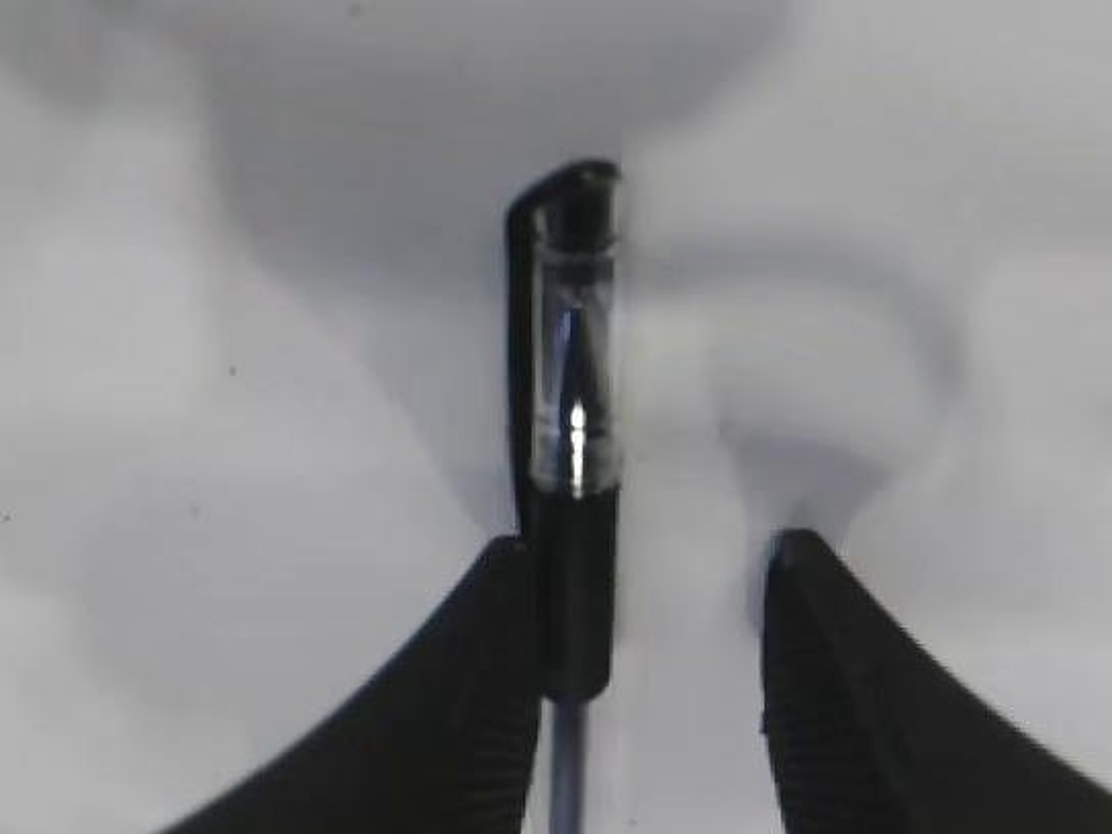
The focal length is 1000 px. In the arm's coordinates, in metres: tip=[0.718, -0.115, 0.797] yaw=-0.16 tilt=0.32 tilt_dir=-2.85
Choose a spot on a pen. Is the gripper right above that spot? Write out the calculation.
Pen: pixel (575, 375)
Going straight down, the gripper lands at: (648, 563)
Offset right in the image: about -0.007 m
Offset up in the image: about 0.029 m
Image right, in the arm's axes = (cos(yaw), sin(yaw)) = (cos(-0.16), sin(-0.16)) = (0.987, -0.159)
Image up, in the arm's axes = (-sin(yaw), cos(yaw)) = (0.159, 0.987)
Move = offset right * image right + offset up * image up = -0.007 * (0.987, -0.159) + 0.029 * (0.159, 0.987) = (-0.002, 0.030) m
New position = tip + move = (0.718, -0.115) + (-0.002, 0.030) = (0.716, -0.085) m
Distance to move = sqrt((-0.002)^2 + 0.030^2) = 0.030 m
Lined up (within 0.02 m)? 0.030 >= 0.02, so no
